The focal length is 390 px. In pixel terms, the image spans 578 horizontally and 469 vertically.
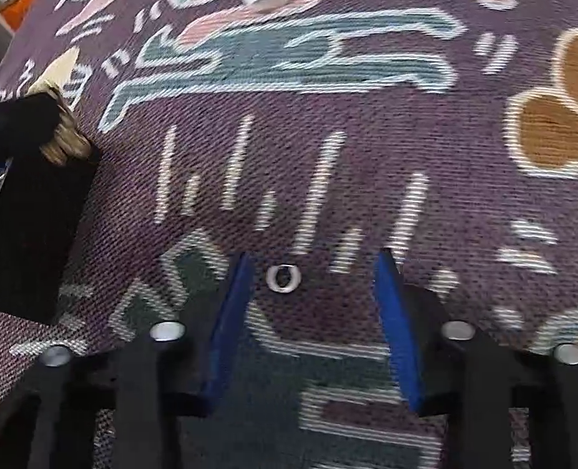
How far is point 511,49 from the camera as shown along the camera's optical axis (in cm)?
16.6

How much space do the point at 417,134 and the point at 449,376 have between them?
0.126m

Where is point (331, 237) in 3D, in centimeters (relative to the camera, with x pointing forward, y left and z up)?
(16.4, -1.8, -0.1)

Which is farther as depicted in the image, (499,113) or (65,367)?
(499,113)

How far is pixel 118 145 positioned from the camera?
0.727 feet

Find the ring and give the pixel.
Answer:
(281, 278)

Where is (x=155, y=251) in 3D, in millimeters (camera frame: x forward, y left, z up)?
(187, 67, -10)

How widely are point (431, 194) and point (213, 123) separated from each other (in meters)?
0.122

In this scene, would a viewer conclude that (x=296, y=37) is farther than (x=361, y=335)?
Yes

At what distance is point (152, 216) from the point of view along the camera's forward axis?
0.195m

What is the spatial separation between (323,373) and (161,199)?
0.120 metres

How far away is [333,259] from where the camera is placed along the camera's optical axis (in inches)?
6.33

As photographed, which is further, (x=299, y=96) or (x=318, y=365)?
(x=299, y=96)

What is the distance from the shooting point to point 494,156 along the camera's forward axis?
6.02 inches

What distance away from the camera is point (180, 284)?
176 mm

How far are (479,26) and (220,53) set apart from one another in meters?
0.163

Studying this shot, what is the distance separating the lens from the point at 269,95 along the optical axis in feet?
0.655

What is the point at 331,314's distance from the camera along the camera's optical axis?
15.4cm
